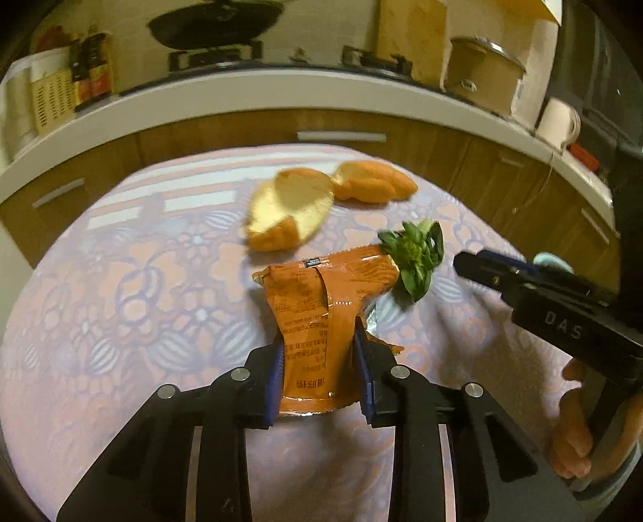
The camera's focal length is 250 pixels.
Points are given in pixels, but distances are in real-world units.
Prompt: How far is the spot at x=374, y=392 from the spot at x=240, y=230? A rough figure will do.
Response: I get 16 centimetres.

Prompt: How far is the spot at x=242, y=398 from the spot at x=337, y=128? A rough figure will do.
Response: I get 36 centimetres.

Prompt: How far is the spot at x=312, y=465 from the spot at x=525, y=252? A rough figure will do.
Response: I get 96 centimetres.

Prompt: For my depth test, please say which of the spot at x=242, y=398 and the spot at x=337, y=128 is the farther object.
Response: It would be the spot at x=337, y=128.

Prompt: How far back from the lens is the spot at x=312, y=465? A rough figure will do.
Response: Depth: 9 centimetres.

Prompt: Which has more distance from the camera: the spot at x=525, y=252 or the spot at x=240, y=230?
Response: The spot at x=525, y=252 is the more distant one.

Prompt: For this image, is the camera closer to the spot at x=374, y=392 or not, when compared with the spot at x=496, y=93? Yes or no?
Response: yes

